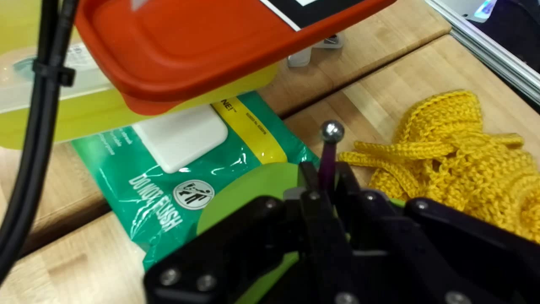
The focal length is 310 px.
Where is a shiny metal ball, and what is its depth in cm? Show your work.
Pixel: (332, 130)
Edges: (320, 131), (344, 131)
Size in pixels = 344 − 320 = 24 px
Actual size ≈ 1.1 cm
Distance from the camera = focal length × actual size ÷ size in pixels = 310 × 1.1 ÷ 24 = 14.2 cm
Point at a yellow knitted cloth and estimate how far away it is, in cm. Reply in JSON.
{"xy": [449, 164], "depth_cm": 24.2}
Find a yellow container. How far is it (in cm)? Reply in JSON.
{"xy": [94, 112], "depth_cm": 20.0}
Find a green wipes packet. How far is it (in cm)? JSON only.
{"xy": [158, 199], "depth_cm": 22.2}
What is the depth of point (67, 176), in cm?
26.3
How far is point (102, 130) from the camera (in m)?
0.22
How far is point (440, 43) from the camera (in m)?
0.41
